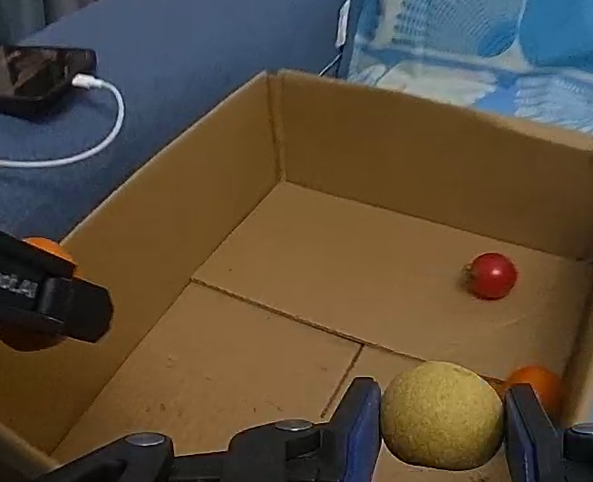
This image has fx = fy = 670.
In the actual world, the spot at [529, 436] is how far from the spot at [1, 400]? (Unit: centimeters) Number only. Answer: 30.7
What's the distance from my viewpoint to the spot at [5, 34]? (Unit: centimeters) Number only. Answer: 90.4
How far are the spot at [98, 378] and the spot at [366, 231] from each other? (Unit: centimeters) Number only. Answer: 22.4
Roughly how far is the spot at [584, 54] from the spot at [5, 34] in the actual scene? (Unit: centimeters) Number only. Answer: 78.5
